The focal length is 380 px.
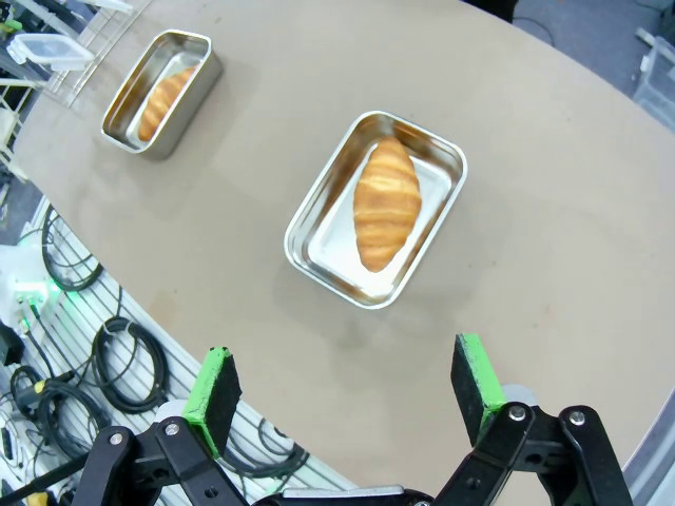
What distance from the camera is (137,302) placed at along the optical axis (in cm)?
47.4

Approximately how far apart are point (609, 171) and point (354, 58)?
1.152 ft

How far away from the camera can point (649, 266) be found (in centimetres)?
35.3

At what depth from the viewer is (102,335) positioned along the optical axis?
0.62 meters

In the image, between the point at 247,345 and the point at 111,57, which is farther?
the point at 111,57

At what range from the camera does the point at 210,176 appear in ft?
1.54

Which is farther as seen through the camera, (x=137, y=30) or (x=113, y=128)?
(x=137, y=30)

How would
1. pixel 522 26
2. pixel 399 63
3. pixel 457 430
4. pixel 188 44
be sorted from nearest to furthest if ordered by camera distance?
pixel 457 430 → pixel 399 63 → pixel 188 44 → pixel 522 26

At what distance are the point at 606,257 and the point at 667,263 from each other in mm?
98

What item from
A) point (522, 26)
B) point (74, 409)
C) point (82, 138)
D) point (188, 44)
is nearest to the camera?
point (188, 44)

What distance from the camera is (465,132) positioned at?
41.3 centimetres

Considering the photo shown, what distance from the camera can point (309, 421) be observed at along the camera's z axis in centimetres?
41.4

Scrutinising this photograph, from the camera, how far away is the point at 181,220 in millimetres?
471

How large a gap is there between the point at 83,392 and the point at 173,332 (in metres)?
0.39

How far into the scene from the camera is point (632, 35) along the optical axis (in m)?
1.24

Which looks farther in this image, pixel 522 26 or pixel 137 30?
pixel 522 26

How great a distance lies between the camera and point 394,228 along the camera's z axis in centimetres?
38.1

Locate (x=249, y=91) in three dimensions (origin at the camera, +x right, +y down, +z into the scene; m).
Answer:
(-0.119, -0.229, 0.472)

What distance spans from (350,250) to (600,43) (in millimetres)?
1811

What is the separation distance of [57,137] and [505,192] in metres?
0.75

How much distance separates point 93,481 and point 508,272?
0.41 m

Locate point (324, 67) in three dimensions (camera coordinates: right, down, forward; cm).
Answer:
(-1.8, -25.1, 45.5)

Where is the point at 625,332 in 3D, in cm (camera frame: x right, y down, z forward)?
(33.7, 8.4, 35.2)
